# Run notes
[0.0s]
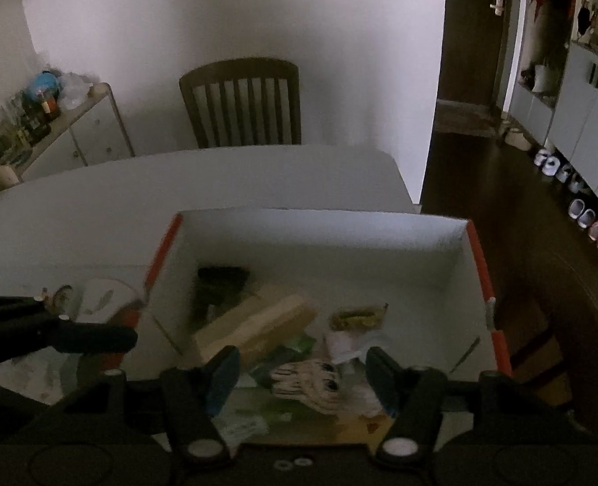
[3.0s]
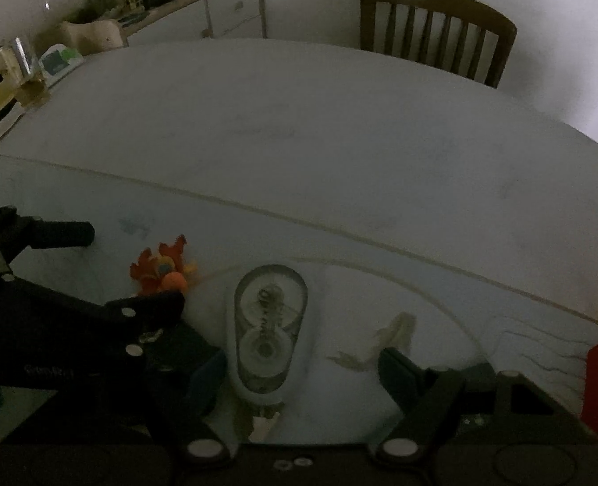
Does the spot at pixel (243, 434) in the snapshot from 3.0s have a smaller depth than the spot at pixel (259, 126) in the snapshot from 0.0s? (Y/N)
Y

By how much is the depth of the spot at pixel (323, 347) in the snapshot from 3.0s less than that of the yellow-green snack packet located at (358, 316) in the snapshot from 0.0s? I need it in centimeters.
14.6

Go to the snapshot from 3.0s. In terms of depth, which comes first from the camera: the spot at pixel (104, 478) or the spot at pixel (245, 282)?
spot at pixel (104, 478)

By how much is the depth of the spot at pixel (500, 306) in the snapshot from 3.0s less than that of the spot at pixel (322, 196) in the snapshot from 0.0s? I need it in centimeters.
30.6

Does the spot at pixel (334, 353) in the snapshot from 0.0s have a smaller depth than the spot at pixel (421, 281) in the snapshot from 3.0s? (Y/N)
N

